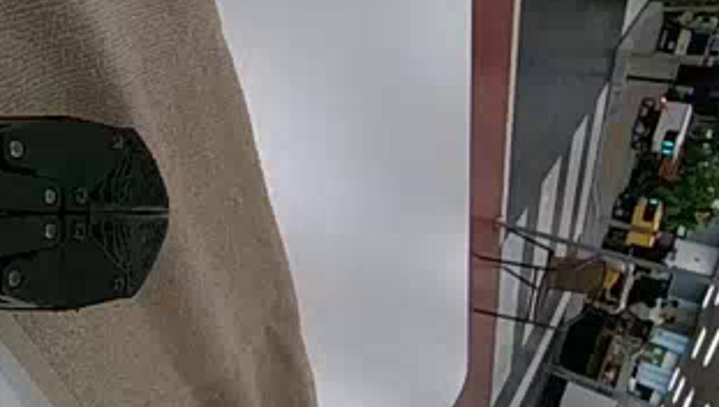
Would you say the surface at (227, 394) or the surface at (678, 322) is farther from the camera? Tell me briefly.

The surface at (678, 322).

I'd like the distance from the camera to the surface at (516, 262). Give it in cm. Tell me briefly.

Roughly 386.3 cm.

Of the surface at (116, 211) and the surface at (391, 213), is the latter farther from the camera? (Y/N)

Y

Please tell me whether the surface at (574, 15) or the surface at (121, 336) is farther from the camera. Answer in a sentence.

The farther one is the surface at (574, 15).

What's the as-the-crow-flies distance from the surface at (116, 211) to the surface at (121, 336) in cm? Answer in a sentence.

They're about 10.9 cm apart.

